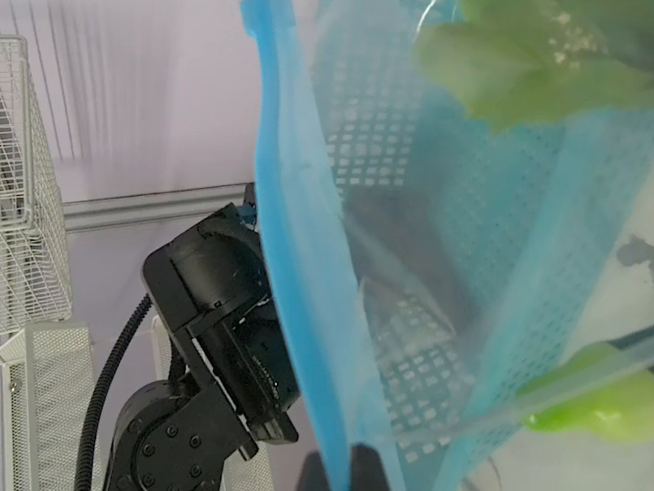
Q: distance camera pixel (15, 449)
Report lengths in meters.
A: About 0.667 m.
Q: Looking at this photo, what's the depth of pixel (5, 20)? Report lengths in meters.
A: About 0.430 m.
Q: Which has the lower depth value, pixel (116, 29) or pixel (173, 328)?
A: Pixel (173, 328).
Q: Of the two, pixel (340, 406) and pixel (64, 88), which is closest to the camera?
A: Pixel (340, 406).
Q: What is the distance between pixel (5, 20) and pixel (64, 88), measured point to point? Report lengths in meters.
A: About 0.104 m.
